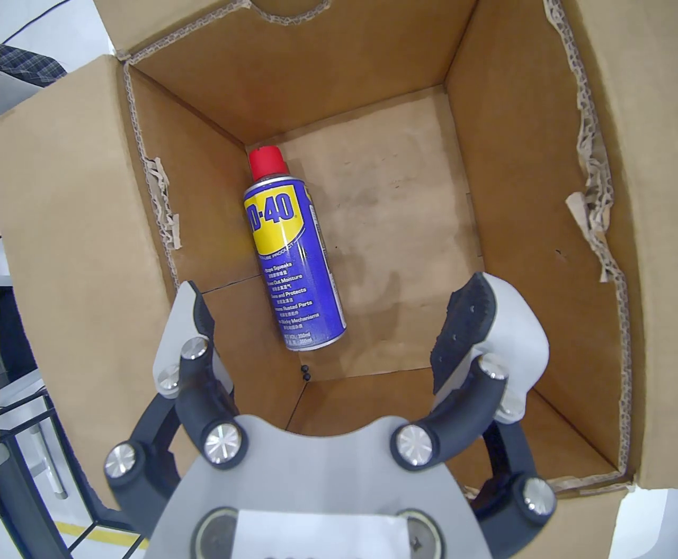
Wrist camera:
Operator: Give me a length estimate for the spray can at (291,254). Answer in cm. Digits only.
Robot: 19
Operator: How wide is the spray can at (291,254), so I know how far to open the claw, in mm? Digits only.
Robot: 62
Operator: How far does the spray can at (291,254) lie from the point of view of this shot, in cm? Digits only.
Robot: 22
